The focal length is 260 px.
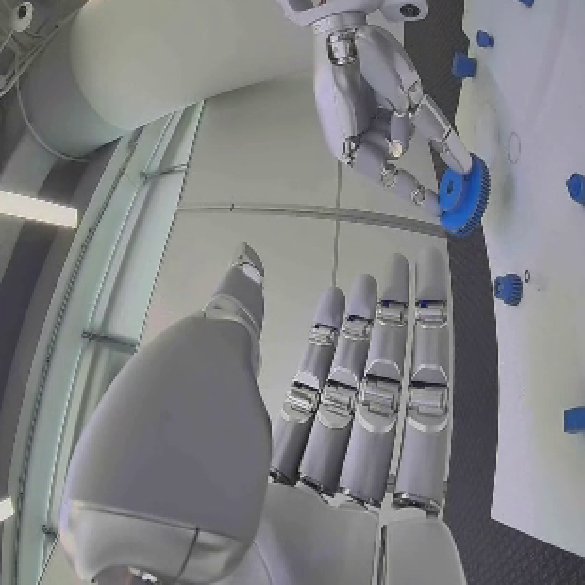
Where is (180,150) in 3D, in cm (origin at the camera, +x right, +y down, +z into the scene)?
(-82.0, -90.4, 177.2)

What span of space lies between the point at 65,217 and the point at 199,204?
0.94m

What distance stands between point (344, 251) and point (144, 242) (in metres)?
1.29

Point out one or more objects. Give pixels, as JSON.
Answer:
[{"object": "gear", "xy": [465, 191]}]

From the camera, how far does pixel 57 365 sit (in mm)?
1212

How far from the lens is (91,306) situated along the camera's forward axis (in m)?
1.48

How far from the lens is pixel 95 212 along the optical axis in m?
1.46

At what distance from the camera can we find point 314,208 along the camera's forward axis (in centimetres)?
135.5

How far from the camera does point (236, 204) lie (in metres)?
1.44

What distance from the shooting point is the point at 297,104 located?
163.6 centimetres

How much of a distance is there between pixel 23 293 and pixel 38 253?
0.27m

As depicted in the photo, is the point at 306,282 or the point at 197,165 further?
the point at 197,165

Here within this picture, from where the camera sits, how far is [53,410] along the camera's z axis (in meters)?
1.16

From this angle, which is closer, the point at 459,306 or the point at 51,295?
the point at 459,306

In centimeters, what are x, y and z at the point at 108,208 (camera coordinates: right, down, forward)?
(-131.4, -54.2, 155.7)

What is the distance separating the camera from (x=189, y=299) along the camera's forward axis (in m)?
1.30

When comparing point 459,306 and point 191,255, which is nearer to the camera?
point 459,306

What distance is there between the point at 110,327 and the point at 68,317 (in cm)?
31.6
